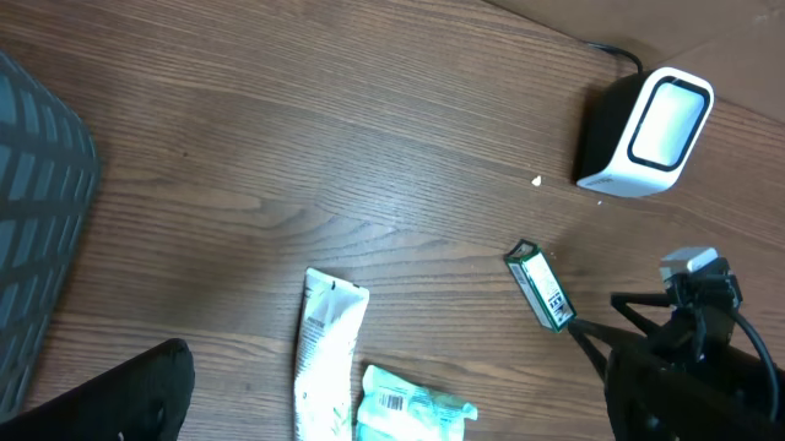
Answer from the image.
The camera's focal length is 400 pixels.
(1) Does moving the teal packet at pixel 407,412 a short way to the left in the image take it farther from the white barcode scanner?
Solution: yes
(2) Which half of the picture would contain the white barcode scanner, right or left, after a flip that keeps the left and right edges where they are?
Solution: right
(3) Rejecting the object shown lower in the frame, which of the teal packet at pixel 407,412 or the white tube would be chosen?
Solution: the white tube
